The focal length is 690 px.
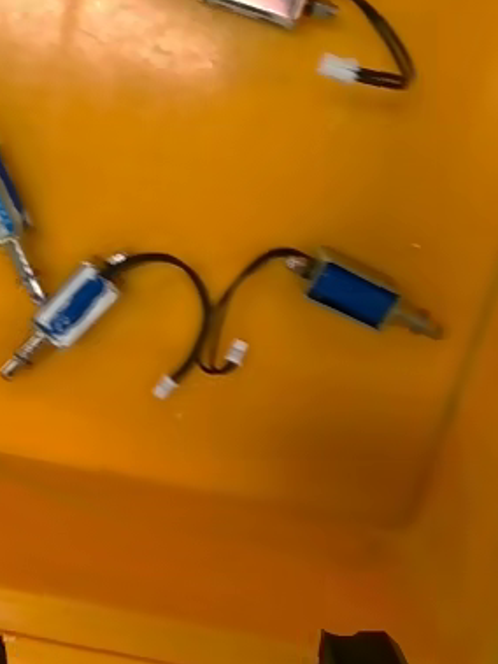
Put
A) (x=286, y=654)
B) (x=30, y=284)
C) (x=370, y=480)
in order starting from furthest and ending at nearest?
(x=370, y=480) → (x=30, y=284) → (x=286, y=654)

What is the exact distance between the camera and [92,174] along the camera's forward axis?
0.714ft

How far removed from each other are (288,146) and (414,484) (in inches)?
5.14

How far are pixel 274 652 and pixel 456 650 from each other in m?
0.06

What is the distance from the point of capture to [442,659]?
21.2cm

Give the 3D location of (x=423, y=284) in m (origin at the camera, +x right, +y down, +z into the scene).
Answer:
(0.057, -0.016, 0.237)

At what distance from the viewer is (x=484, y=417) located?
234mm

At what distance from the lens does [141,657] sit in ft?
0.66

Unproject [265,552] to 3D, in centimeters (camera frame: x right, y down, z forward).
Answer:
(0.5, 7.6, 23.8)

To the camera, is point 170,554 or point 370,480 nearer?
point 170,554

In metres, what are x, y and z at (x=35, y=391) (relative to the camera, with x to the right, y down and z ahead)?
(-0.076, 0.021, 0.240)

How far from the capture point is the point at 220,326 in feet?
0.78

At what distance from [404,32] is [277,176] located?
0.182 feet

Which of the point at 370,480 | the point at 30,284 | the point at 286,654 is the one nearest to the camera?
the point at 286,654

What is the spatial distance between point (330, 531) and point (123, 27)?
0.19 meters

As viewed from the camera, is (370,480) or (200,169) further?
(370,480)

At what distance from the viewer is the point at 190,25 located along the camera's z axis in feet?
0.68

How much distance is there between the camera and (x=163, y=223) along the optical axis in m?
0.22

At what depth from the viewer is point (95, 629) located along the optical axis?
0.20 meters

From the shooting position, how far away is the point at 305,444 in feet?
0.83

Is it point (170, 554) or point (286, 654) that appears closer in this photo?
point (286, 654)

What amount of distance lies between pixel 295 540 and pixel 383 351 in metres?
0.07

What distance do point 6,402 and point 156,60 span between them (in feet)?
0.42
